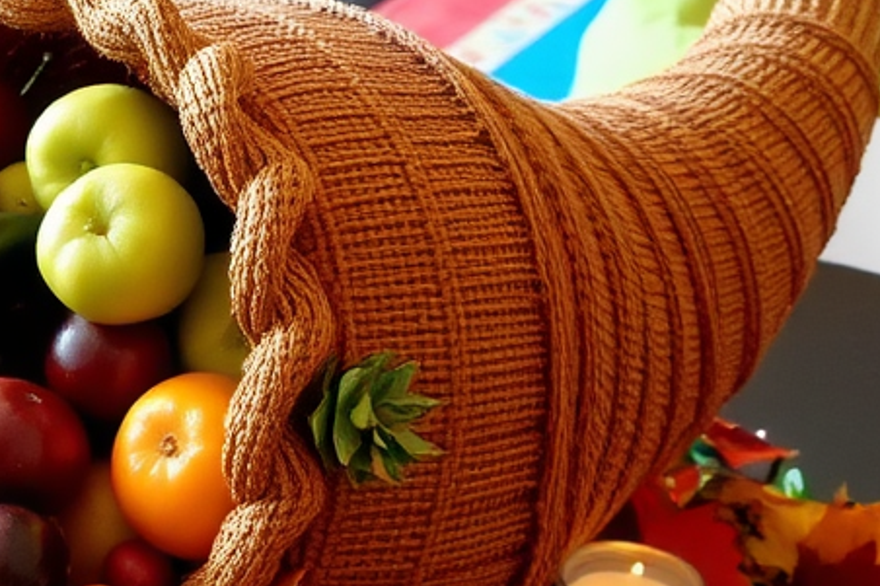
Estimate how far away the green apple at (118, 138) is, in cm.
89.2
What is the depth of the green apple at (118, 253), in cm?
85.4
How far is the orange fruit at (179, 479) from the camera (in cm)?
85.3
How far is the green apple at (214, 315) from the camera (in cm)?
87.9
